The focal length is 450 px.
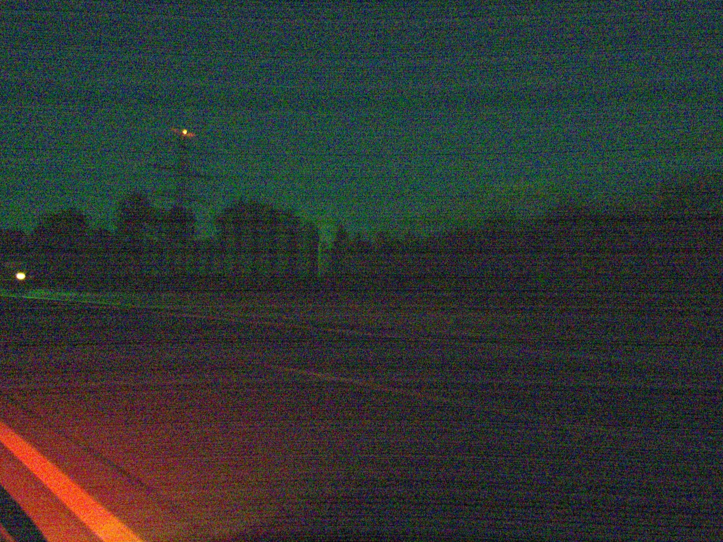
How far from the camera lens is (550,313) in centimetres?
903

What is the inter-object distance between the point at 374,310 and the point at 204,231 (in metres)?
48.3

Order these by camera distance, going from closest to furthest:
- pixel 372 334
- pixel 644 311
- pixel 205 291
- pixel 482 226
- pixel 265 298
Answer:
pixel 644 311 → pixel 372 334 → pixel 265 298 → pixel 205 291 → pixel 482 226

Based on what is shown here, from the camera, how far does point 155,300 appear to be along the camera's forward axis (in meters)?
19.8

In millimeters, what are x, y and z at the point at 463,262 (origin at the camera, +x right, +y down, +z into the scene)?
(7199, -576, 31996)

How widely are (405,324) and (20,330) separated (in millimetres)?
10499

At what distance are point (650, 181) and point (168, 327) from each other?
30.0 metres

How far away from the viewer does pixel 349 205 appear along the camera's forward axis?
40049 mm

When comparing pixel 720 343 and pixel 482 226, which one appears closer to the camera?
pixel 720 343

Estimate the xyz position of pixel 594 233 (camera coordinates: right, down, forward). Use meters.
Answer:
(15.06, -2.38, 29.41)

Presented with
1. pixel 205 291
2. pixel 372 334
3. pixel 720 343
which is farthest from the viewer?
pixel 205 291

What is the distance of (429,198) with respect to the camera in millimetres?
35937

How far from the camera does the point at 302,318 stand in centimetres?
1340

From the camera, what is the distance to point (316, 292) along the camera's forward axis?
43.7 ft

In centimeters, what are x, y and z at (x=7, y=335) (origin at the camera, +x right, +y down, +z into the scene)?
(-890, 158, 1117)

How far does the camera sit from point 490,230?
35.4 meters

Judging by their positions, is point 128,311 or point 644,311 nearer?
point 644,311

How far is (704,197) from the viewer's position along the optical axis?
1050 inches

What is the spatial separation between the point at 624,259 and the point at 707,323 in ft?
78.9

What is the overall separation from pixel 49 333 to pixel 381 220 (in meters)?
28.8

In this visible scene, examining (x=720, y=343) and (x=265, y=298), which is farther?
(x=265, y=298)

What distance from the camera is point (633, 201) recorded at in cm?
2753

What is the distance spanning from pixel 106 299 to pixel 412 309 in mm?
19048
